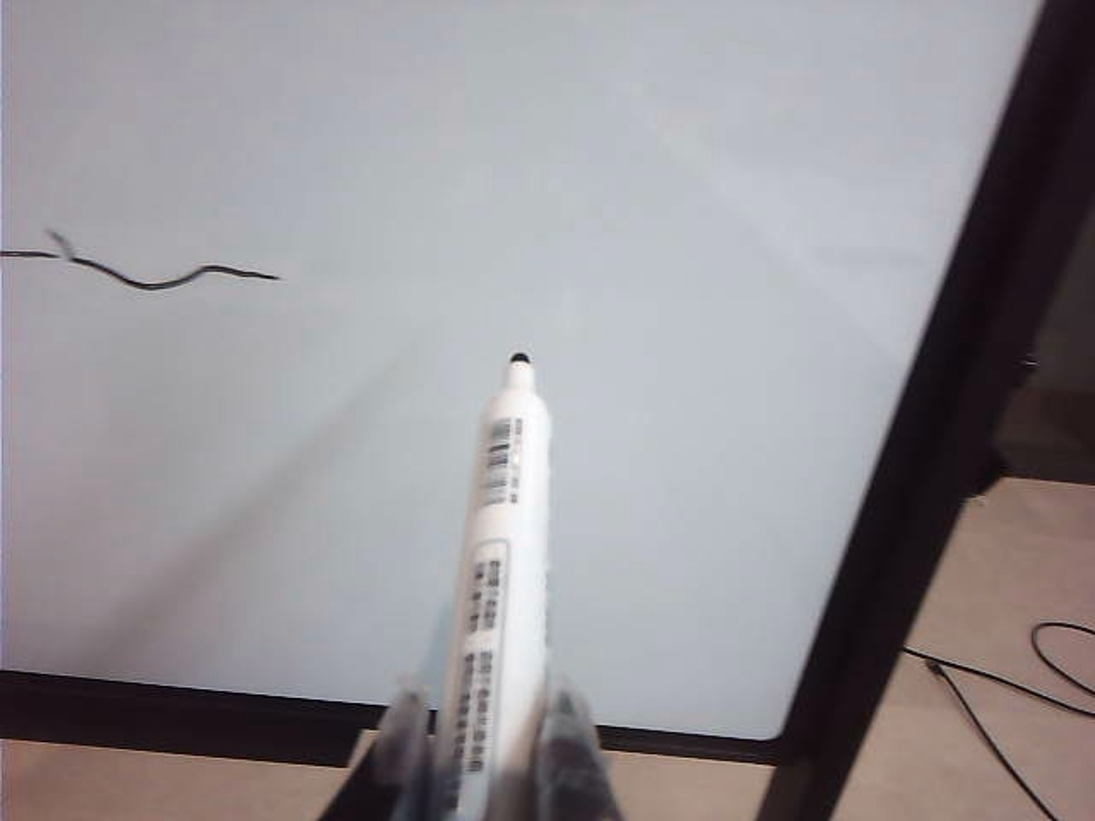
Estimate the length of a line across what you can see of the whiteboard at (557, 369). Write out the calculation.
Actual size ≈ 36.9 cm
Endpoints: (16, 369), (907, 369)
Apparent size = 907 − 16 = 891 px
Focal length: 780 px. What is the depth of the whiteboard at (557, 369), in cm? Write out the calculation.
Depth = focal length × actual size / apparent size = 780 × 36.9 / 891 = 32.3 cm
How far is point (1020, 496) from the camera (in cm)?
232.1
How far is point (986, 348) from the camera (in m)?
0.299
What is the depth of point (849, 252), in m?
0.298
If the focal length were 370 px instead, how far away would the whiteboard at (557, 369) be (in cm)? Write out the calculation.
Depth = focal length × actual size / apparent size = 370 × 36.9 / 891 = 15.3 cm
